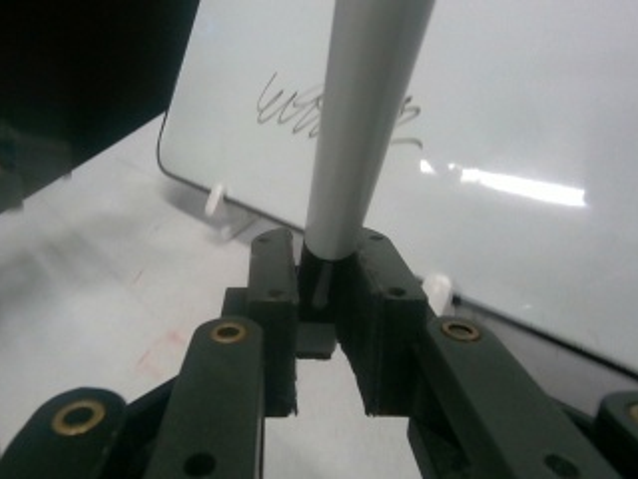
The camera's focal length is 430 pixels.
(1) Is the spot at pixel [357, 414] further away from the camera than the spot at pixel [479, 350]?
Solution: Yes.
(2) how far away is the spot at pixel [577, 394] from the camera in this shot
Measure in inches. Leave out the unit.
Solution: 6.6
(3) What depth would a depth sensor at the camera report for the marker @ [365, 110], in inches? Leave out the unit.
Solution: 2.6
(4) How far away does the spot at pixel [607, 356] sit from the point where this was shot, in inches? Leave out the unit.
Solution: 5.6
